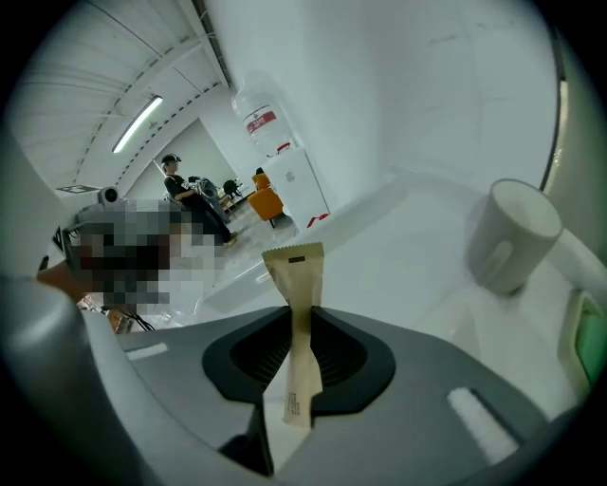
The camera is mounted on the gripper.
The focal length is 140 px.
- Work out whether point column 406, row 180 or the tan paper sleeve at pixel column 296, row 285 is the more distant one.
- Of point column 406, row 180 and the tan paper sleeve at pixel column 296, row 285, the more distant from the viewpoint is point column 406, row 180.
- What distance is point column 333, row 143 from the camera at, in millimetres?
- From the viewpoint of this photo, point column 333, row 143 is 474 millimetres away.
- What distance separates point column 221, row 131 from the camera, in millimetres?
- The distance from the camera to point column 221, row 131 comes out to 2925 millimetres.
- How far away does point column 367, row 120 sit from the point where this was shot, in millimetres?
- The picture puts point column 367, row 120 at a depth of 259 millimetres.
